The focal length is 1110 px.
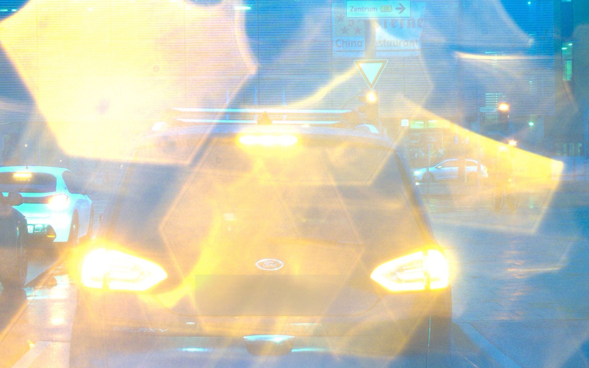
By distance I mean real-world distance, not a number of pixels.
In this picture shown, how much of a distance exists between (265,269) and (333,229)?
1.12 feet

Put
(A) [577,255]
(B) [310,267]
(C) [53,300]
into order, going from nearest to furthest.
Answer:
1. (B) [310,267]
2. (A) [577,255]
3. (C) [53,300]

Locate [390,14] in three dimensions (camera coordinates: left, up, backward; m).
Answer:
(-2.33, 4.11, -27.01)

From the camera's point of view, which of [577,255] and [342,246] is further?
[577,255]

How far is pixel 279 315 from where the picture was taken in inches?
185

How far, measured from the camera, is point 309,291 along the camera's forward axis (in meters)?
4.71

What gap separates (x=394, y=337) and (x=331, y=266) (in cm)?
40

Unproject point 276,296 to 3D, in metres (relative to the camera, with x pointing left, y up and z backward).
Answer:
(0.08, -0.48, -4.73)

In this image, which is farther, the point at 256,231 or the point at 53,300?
the point at 53,300

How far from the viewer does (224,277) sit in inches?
186

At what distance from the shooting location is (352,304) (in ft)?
15.4

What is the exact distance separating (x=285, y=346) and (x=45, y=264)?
13.6 meters

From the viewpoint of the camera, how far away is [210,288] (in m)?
4.68

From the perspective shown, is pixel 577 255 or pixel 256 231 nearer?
pixel 256 231

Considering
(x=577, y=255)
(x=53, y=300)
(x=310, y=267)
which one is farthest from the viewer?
(x=53, y=300)

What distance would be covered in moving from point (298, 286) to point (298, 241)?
0.19 metres

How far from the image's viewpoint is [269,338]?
184 inches

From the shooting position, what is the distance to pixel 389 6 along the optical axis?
27.0 meters

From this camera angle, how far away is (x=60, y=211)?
17877mm

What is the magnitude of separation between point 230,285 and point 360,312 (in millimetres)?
561

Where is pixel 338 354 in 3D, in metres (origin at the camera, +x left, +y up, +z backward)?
(-0.19, -0.71, -4.68)

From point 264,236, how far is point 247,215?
12 cm

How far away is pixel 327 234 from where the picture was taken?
474cm
